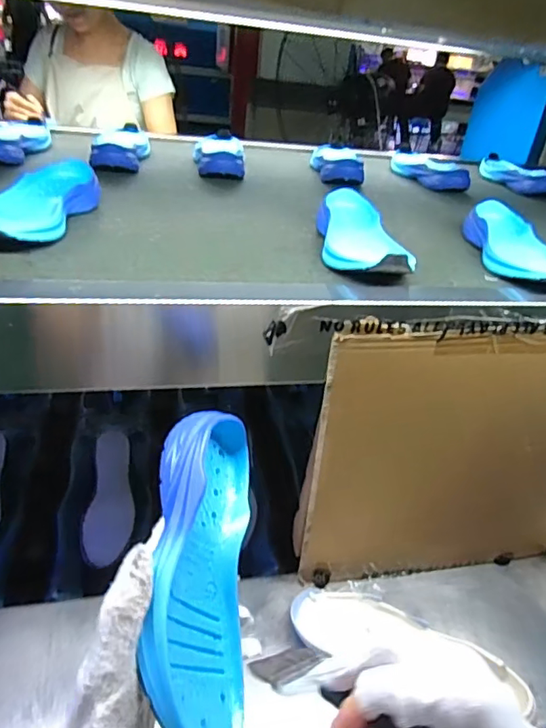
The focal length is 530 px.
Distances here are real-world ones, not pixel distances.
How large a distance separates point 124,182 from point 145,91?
0.76m

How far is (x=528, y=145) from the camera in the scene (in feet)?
4.52

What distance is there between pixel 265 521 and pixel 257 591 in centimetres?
16.8

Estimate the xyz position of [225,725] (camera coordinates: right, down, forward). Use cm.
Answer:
(-2.9, 22.5, 32.8)

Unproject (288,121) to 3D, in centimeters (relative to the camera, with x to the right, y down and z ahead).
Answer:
(6.9, -103.2, 223.3)

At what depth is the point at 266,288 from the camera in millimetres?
523

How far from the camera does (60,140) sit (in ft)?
3.38

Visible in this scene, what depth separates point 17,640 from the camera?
0.62m

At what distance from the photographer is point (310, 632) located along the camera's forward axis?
0.64 m

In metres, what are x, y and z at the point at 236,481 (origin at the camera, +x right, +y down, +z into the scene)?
(-0.030, 0.097, 0.435)

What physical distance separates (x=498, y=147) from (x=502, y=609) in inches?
48.50

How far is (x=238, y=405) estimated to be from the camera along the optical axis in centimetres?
111.9

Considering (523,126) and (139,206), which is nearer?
(139,206)

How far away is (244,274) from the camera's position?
1.773 ft

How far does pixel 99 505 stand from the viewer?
0.83 metres

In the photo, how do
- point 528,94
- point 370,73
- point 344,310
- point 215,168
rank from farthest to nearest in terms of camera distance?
1. point 370,73
2. point 528,94
3. point 215,168
4. point 344,310

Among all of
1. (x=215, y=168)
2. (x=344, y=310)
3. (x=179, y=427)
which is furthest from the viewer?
(x=215, y=168)

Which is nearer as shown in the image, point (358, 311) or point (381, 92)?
point (358, 311)

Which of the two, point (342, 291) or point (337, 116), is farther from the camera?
point (337, 116)

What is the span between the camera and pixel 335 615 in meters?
0.67

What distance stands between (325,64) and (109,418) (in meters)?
1.49

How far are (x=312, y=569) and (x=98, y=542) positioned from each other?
1.100 feet

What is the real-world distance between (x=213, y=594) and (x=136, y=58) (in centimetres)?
143.3
